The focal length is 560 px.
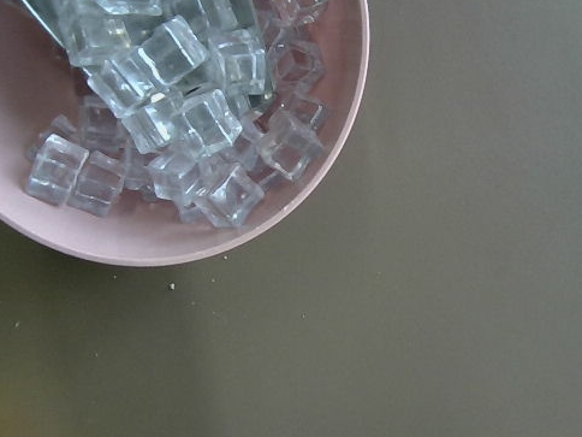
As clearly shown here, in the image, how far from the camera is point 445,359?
1.175ft

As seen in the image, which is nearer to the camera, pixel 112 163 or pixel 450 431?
pixel 112 163

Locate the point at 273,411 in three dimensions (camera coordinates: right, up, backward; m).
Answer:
(-0.011, -0.123, -0.363)

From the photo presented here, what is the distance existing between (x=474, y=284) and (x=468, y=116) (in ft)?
0.349

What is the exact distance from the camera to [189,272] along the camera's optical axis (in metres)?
0.351

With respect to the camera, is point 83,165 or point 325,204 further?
point 325,204

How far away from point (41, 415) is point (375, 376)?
0.213 m

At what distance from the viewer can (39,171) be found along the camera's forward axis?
0.901ft

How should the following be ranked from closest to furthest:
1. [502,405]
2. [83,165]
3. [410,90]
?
[83,165] < [410,90] < [502,405]

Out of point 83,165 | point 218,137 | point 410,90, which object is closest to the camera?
point 218,137

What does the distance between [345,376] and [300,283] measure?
0.067 metres

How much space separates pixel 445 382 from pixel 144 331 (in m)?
0.194

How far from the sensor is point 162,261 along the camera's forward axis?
25.0 cm

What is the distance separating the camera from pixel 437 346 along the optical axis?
357 millimetres

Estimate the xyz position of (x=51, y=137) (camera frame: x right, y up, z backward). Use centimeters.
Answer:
(-11.7, 4.0, -27.5)

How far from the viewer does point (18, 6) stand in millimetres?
287

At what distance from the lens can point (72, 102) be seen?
1.048ft

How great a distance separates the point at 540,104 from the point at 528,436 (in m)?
0.215

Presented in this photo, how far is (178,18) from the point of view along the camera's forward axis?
0.241 metres

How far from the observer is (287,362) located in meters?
0.358

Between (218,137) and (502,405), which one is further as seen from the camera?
(502,405)

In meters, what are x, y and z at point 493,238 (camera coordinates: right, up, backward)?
(0.128, -0.013, -0.348)

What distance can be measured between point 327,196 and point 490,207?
0.336 feet
